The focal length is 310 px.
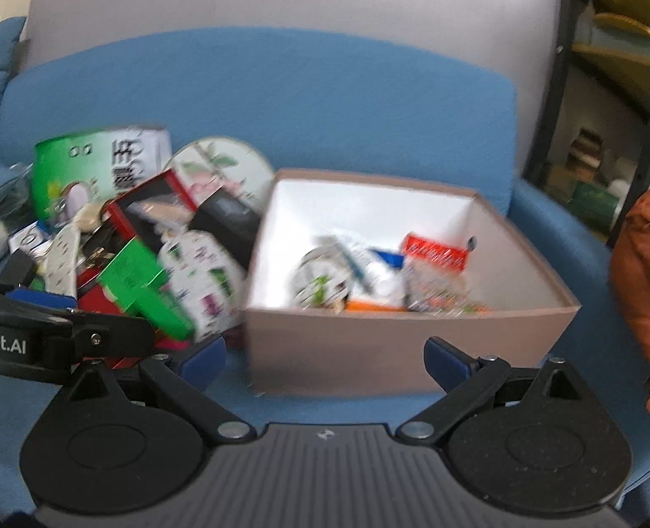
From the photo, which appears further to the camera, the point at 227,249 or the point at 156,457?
the point at 227,249

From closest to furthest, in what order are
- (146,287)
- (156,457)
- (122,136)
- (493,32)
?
(156,457), (146,287), (122,136), (493,32)

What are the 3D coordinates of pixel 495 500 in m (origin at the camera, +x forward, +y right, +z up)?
(0.033, 0.027, -0.037)

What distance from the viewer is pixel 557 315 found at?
0.23m

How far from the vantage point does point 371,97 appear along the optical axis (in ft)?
1.37

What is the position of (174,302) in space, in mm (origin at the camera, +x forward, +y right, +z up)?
(291, -152, -39)

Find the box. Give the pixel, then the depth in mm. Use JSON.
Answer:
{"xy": [368, 348], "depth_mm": 227}

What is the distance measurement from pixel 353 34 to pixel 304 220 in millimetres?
343

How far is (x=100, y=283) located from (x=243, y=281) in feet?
0.52

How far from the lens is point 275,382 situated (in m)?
0.26

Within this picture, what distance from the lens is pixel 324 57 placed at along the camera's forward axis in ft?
1.30

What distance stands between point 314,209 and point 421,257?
6.97 inches

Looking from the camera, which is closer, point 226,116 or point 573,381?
point 573,381

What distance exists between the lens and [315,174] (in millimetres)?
418

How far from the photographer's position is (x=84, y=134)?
0.36m

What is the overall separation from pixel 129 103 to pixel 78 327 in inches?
18.15

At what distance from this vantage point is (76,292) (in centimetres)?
24.6

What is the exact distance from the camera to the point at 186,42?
1.224ft
